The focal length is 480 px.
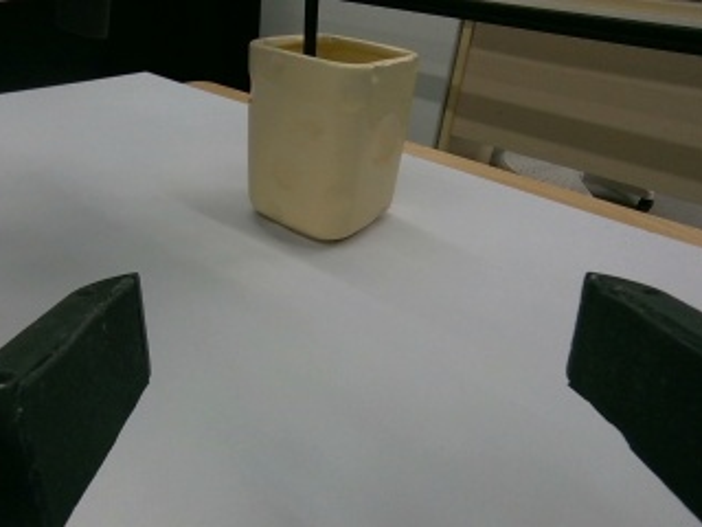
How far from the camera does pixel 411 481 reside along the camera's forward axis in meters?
0.174

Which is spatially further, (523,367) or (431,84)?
(431,84)

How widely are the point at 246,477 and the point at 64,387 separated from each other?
0.118 m

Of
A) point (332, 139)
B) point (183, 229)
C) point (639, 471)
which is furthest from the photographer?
point (183, 229)

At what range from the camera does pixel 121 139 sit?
419mm

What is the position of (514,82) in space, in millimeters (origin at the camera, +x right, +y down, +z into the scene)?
(459, -511, 1375)

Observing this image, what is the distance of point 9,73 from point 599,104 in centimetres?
141.3

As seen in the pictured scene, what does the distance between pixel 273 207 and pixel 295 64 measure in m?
0.091

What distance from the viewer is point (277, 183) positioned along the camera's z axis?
0.294 metres

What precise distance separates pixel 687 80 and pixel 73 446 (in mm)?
1446

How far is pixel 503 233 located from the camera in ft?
1.136

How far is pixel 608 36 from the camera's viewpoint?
0.935m

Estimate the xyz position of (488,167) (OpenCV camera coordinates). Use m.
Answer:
(0.140, -0.098, 0.502)

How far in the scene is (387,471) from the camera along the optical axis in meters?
0.176

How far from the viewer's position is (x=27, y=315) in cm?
21.8

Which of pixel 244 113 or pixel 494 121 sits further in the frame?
pixel 494 121

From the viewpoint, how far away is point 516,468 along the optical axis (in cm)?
18.5

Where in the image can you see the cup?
(330, 132)
